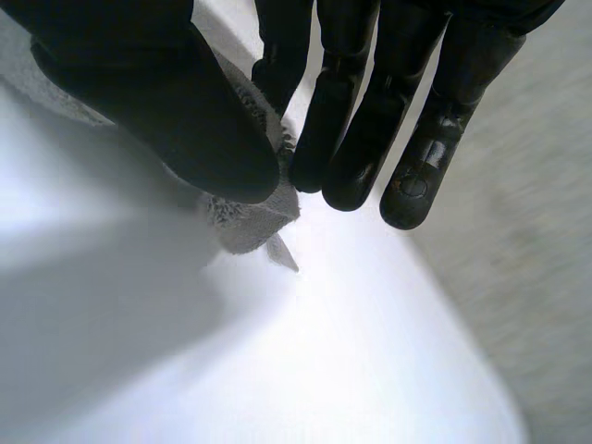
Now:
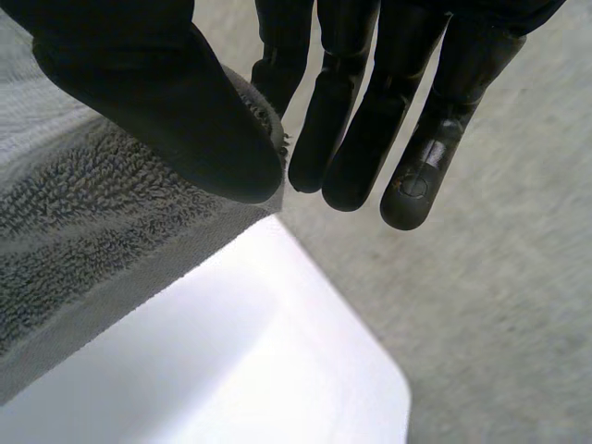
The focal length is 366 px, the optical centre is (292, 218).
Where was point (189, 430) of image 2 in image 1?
out of view
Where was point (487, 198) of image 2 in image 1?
out of view
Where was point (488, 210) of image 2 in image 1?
out of view
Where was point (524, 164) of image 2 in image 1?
out of view
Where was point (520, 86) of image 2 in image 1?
out of view
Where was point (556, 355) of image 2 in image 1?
out of view
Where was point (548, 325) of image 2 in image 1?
out of view
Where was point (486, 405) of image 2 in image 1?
out of view
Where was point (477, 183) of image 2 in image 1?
out of view
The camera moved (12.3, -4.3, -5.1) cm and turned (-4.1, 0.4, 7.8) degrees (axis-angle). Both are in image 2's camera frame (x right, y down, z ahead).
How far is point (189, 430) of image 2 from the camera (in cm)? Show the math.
Same point in image 1: out of view, so can't triangulate
Estimated depth ≈ 33.1 cm
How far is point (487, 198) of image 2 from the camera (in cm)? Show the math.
Same point in image 1: out of view, so can't triangulate
Estimated depth ≈ 57.7 cm
